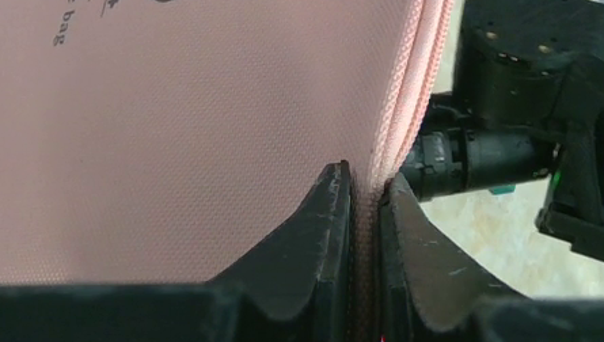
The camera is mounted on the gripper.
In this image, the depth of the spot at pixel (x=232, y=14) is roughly 17.5 cm.
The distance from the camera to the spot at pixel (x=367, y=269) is 12.2 cm.
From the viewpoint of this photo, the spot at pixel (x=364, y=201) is 12.9 cm away.
